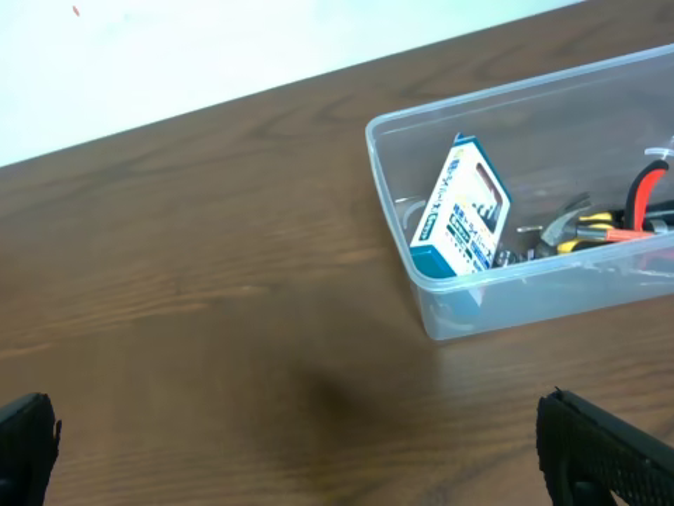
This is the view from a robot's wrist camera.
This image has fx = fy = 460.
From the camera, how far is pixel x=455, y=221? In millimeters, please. 351
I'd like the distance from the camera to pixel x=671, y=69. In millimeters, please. 398
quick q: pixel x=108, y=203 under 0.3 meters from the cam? no
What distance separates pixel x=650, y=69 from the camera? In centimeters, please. 39.7
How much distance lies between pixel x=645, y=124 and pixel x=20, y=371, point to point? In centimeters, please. 63.4
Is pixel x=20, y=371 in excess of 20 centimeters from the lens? yes
